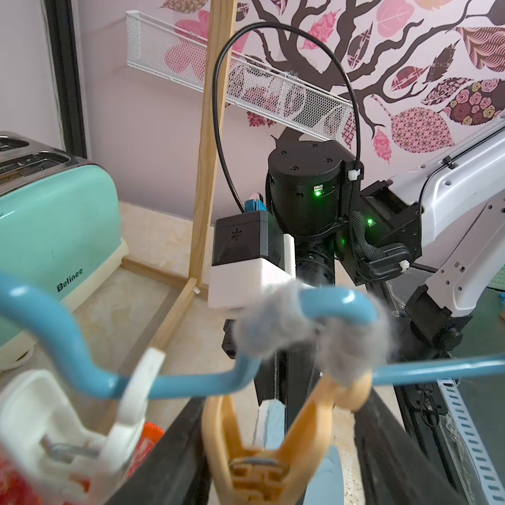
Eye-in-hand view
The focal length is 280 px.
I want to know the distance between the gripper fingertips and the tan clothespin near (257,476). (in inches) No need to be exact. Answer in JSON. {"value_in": 1}
